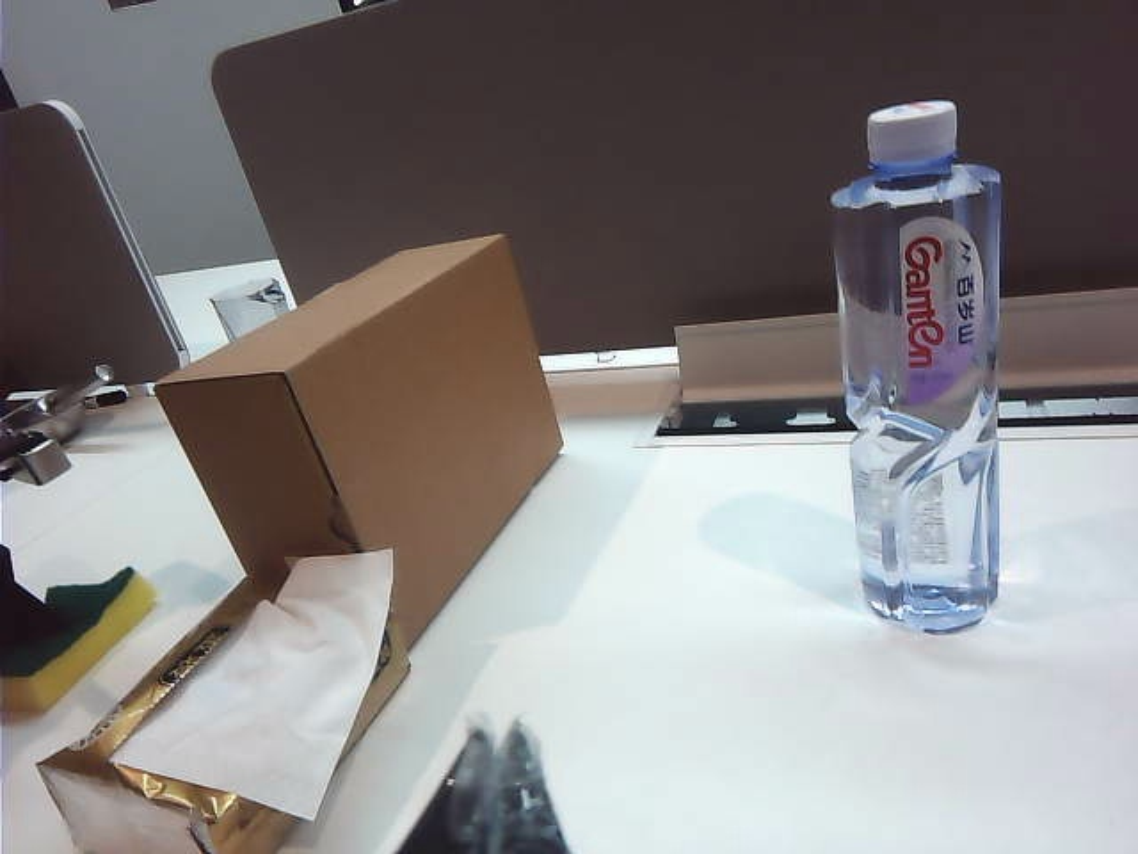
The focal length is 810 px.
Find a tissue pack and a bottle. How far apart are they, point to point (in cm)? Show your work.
Tissue pack: pixel (216, 714), depth ≈ 35.2 cm
Bottle: pixel (923, 374), depth ≈ 32.6 cm
Difference across the image ≈ 33.0 cm
Depth difference = 35.2 - 32.6 = 2.6 cm
Total distance = √(difference across the image² + depth difference²) = √(33.0² + 2.6²) = 33.1 cm
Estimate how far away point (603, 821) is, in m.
0.331
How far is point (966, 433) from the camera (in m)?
0.340
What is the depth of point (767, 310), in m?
0.676
